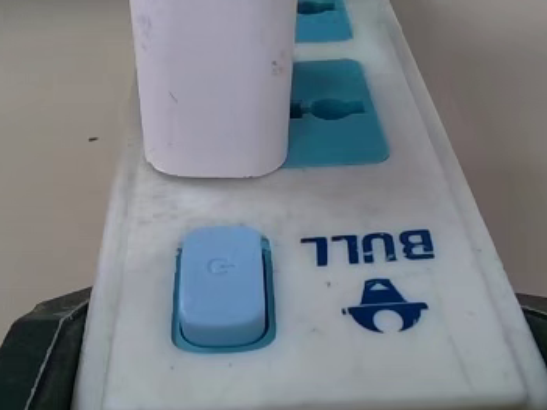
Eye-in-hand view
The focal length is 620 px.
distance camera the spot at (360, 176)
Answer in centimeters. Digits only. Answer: 9.2
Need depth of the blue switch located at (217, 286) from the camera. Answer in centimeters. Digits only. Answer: 7.5
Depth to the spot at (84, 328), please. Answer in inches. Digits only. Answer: 3.0
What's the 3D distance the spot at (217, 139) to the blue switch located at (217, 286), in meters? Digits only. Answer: 0.024
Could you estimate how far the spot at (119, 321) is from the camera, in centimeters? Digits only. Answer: 7.4
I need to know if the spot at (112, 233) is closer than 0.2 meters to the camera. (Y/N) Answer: Y
